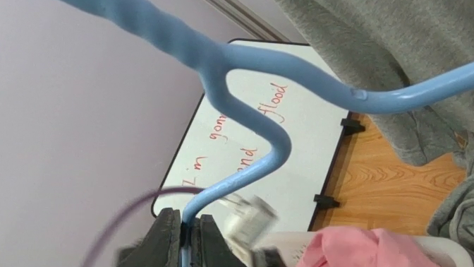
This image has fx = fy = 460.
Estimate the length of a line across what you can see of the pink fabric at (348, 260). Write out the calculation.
Actual span ≈ 16.0 cm
Endpoints: (299, 259), (436, 263)
Span in the image = √((436 − 299)² + (263 − 259)²) = 137 px
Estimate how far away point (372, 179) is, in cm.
69.9
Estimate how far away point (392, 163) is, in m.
0.68
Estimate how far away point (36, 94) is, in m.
0.84
